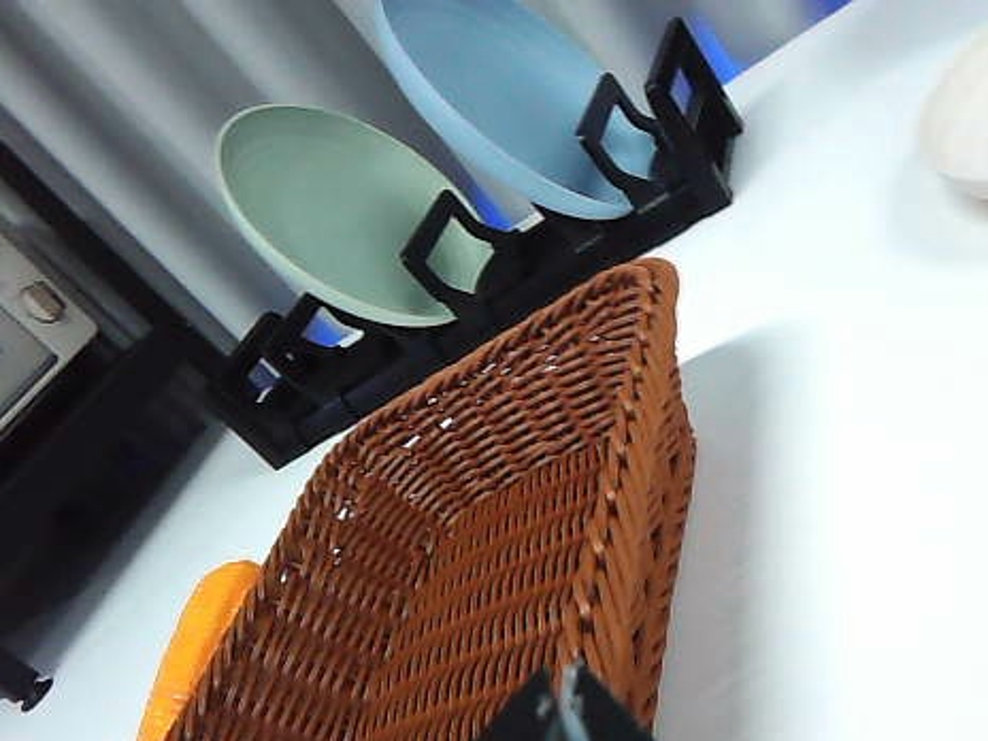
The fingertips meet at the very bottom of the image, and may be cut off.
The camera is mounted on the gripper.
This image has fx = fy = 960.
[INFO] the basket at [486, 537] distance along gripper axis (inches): 11.0
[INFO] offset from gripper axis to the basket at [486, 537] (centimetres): left 3.3 / down 9.1
